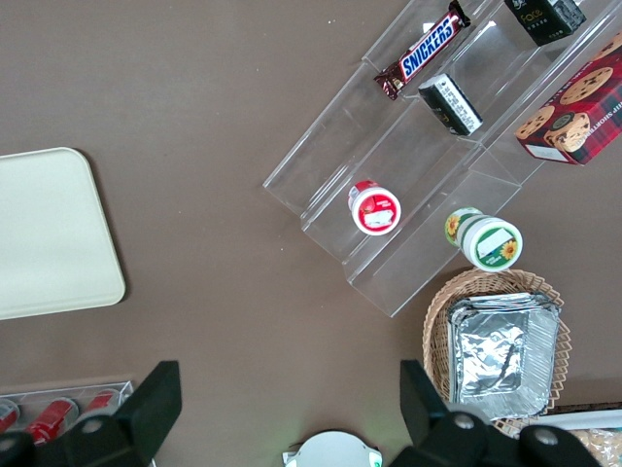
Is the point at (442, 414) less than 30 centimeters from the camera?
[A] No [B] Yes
[B]
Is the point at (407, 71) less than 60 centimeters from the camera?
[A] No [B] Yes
[B]
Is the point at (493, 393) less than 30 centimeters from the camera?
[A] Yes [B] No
[B]
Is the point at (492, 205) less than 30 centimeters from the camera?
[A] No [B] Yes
[A]
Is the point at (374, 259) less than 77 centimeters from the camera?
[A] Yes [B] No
[A]
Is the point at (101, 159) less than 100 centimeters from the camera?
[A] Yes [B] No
[A]
